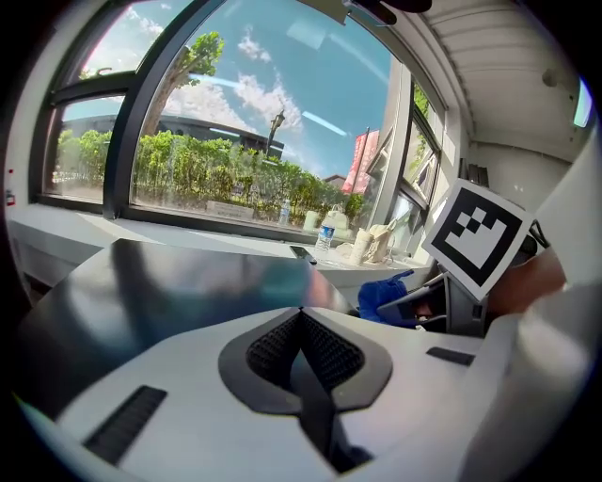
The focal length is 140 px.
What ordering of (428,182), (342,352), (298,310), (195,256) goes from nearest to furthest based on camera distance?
(342,352)
(298,310)
(195,256)
(428,182)

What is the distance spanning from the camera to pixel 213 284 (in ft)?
0.569

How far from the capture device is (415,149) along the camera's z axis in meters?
1.199

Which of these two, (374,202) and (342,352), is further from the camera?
(374,202)

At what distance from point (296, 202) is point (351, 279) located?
0.536 metres

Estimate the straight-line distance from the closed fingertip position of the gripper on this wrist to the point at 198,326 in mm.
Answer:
113

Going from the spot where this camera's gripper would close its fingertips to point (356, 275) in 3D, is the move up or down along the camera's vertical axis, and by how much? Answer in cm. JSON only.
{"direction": "down", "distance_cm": 13.2}

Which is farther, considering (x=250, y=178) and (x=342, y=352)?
(x=250, y=178)

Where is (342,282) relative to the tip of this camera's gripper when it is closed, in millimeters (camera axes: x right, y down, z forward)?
(196, 159, 541)

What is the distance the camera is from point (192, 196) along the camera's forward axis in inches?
23.22

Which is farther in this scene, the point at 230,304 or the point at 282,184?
the point at 282,184

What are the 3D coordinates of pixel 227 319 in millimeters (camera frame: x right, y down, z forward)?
(-79, 88, 132)

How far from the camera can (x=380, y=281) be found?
0.597 ft

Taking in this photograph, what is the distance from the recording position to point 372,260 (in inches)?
32.83

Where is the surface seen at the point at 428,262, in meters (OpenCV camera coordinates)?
(1.499, 0.274, 1.323)

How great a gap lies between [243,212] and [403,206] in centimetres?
158.7

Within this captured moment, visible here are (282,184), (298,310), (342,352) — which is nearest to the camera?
(342,352)

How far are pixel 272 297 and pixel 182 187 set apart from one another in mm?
726

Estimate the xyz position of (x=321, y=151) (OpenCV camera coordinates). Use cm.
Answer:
(13.1, -54.9, 80.3)

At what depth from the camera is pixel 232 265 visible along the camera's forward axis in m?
0.235

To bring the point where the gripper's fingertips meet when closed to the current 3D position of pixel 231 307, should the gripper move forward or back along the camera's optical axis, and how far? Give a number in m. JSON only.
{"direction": "forward", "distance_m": 0.041}

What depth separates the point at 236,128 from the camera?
0.565 meters

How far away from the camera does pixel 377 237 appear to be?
2.622ft

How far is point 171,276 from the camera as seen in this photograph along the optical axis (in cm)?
15.3

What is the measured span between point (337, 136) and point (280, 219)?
2.217 feet

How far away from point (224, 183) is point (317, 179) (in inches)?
21.49

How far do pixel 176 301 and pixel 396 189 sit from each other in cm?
133.4
